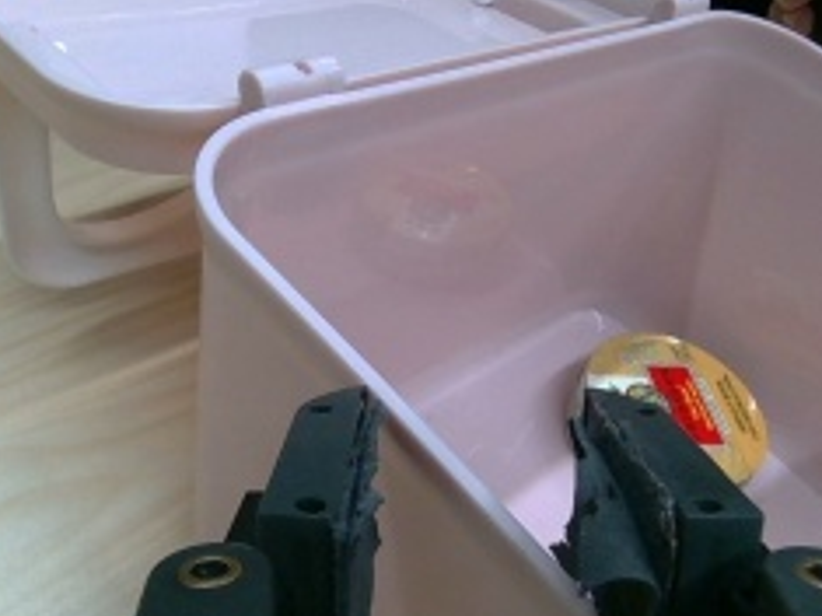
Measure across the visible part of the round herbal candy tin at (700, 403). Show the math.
Actual span ≈ 6.8 cm
Endpoints: (604, 343), (767, 445)
Apparent span = sqrt((767 - 604)^2 + (445 - 343)^2) = 192 px
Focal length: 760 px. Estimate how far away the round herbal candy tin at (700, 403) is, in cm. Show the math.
Distance = focal length * actual span / apparent span = 760 * 6.8 / 192 = 26.9 cm
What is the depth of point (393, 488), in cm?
9.8
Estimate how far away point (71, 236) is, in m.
0.238
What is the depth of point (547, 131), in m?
0.206
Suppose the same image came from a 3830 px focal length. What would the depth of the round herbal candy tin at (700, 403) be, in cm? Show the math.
Distance = focal length * actual span / apparent span = 3830 * 6.8 / 192 = 135.6 cm
